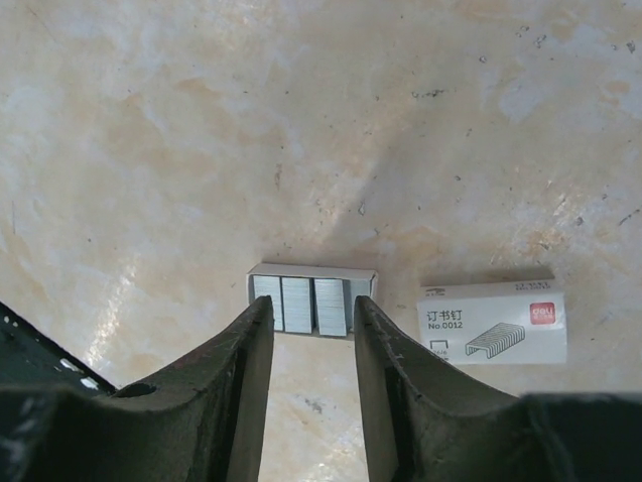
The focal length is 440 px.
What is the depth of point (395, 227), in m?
0.183
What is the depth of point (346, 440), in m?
0.225
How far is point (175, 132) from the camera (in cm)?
19.6
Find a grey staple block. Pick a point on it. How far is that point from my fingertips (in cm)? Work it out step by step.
Where the fingertips would meet: at (313, 303), depth ≈ 14.9 cm
Grey staple block: at (296, 285), depth ≈ 19.0 cm
Ahead = object depth - fingertip depth = 19.0 - 14.9 = 4.1 cm
Right of the fingertips ≈ -0.8 cm
Down from the fingertips ≈ -0.2 cm
Straight-line distance = √(ahead² + right² + down²) = √(4.1² + (-0.8)² + (-0.2)²) = 4.2 cm
